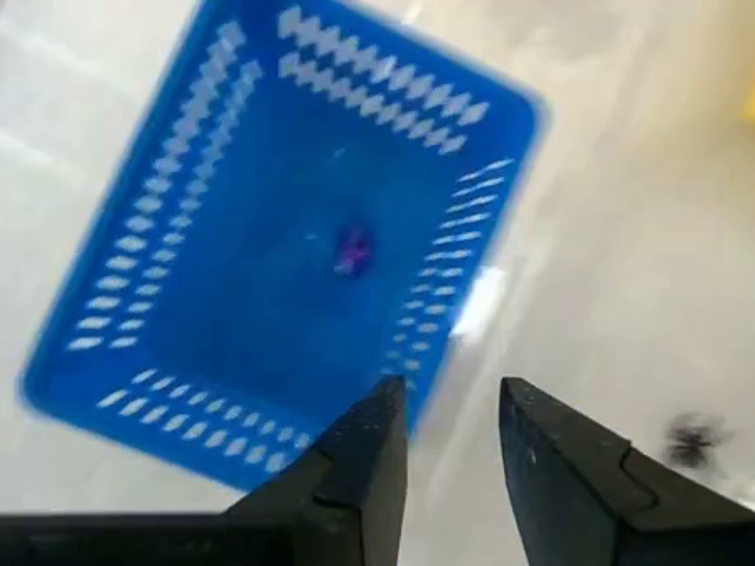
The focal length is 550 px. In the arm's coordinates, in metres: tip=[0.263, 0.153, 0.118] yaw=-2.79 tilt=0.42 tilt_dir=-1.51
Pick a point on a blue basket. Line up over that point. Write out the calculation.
Blue basket: at (267, 250)
Going straight down, the gripper lands at: (395, 366)
Error right in the picture ≈ -0.052 m
Error up in the picture ≈ 0.048 m
Picture right, in the arm's axes = (cos(yaw), sin(yaw)) = (cos(-2.79), sin(-2.79)) = (-0.939, -0.344)
Picture up, in the arm's axes = (-sin(yaw), cos(yaw)) = (0.344, -0.939)
Move = error right · picture right + error up · picture up = -0.052 · (-0.939, -0.344) + 0.048 · (0.344, -0.939) = (0.065, -0.027) m
Goal = tip + move = (0.263, 0.153) + (0.065, -0.027) = (0.328, 0.126) m
Length of the move = √(0.065² + (-0.027)²) = 0.070 m
Lined up to begin with (within 0.02 m)? 0.070 ≥ 0.02, so no
